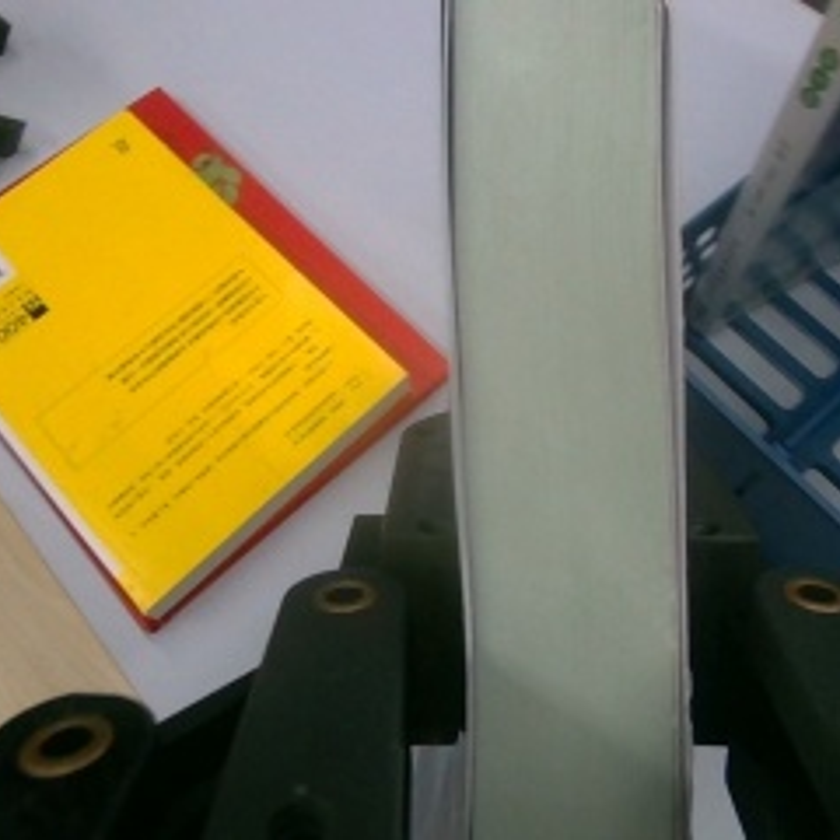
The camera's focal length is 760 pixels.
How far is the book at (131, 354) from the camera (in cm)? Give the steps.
Actual size ≈ 17.0 cm
Endpoints: (16, 453), (293, 217)
Apparent size = sqrt((293 - 16)^2 + (453 - 217)^2) = 364 px
Depth = focal length * actual size / apparent size = 760 * 17.0 / 364 = 35.5 cm
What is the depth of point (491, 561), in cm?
6.9
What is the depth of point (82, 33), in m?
0.458
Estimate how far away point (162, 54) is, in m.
0.448
